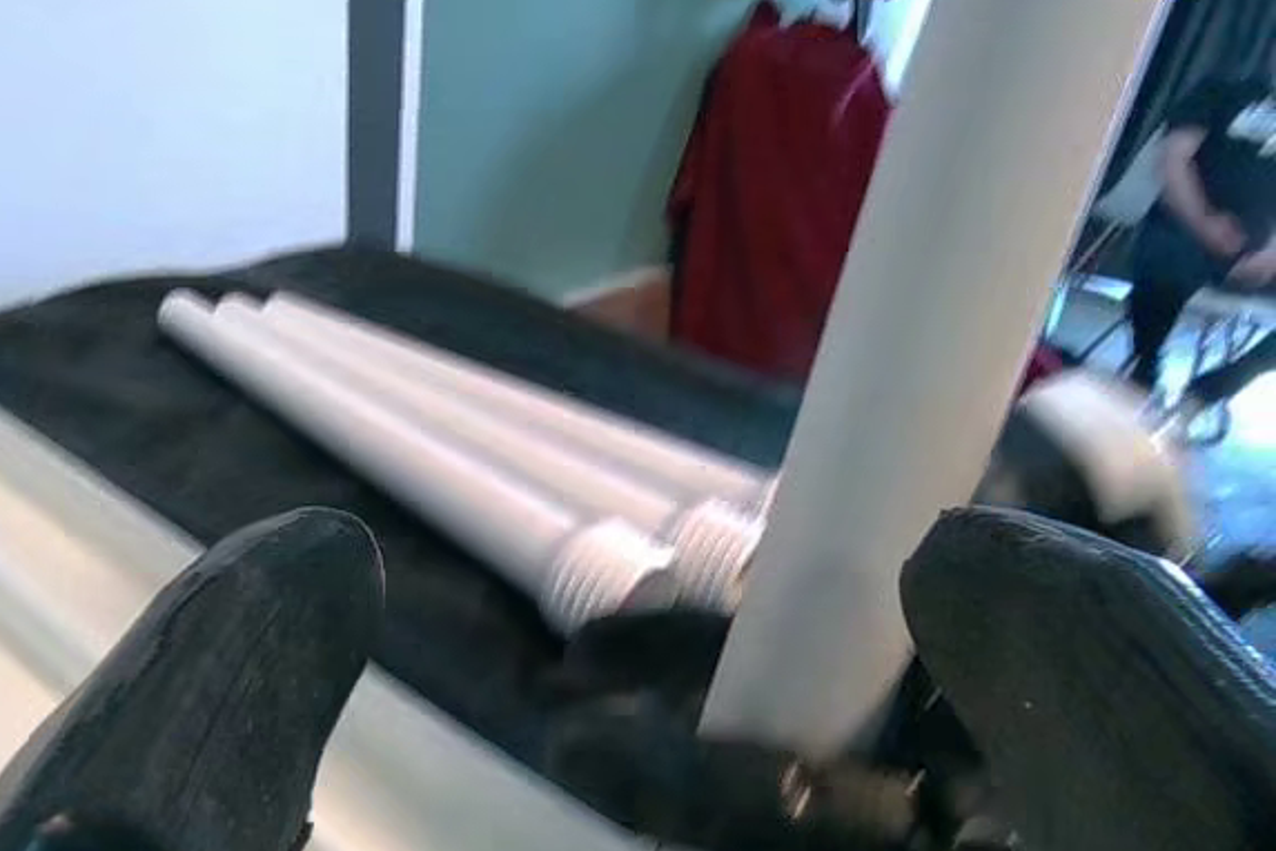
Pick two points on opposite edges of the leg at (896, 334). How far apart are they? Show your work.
Physical span: about 3.3 cm
Edges: (831, 310), (1017, 378)
Span in the image = sqrt((1017 - 831)^2 + (378 - 310)^2) = 198 px
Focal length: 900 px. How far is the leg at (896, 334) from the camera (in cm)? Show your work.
Depth = focal length * physical span / span in the image = 900 * 3.3 / 198 = 15.0 cm
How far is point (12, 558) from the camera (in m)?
0.316
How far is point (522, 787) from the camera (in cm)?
25.3
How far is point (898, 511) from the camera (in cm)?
15.6
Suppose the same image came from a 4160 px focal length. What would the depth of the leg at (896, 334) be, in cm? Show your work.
Depth = focal length * physical span / span in the image = 4160 * 3.3 / 198 = 69.3 cm
